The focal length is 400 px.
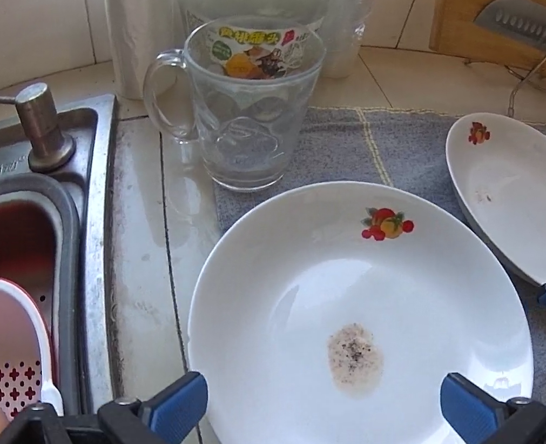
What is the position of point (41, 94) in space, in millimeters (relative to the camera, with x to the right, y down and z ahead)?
(-171, -98, 250)

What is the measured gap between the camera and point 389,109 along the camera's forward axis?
1.121 ft

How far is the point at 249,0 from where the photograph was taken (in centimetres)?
25.1

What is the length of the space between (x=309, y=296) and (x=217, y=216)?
0.272ft

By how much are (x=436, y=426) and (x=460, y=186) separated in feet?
0.60

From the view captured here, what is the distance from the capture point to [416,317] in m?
0.21

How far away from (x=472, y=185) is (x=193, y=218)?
216 mm

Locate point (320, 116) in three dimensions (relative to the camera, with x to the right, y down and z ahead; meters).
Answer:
(0.037, -0.089, 0.326)

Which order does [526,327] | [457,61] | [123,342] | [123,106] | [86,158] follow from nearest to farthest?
[526,327]
[123,342]
[86,158]
[123,106]
[457,61]

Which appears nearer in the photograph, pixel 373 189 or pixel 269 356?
pixel 269 356

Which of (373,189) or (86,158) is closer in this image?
(373,189)

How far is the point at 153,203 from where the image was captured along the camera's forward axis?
26.4 cm

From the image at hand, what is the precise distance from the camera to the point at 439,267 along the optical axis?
217 millimetres

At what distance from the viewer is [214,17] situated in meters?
0.26

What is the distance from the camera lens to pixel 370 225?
0.739 feet

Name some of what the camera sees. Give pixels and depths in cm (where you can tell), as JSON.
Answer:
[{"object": "clear glass mug", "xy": [248, 118]}, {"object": "white fruit-printed plate", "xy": [362, 331], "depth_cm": 20.5}]

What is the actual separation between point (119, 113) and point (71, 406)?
231 mm

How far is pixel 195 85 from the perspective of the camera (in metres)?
0.21
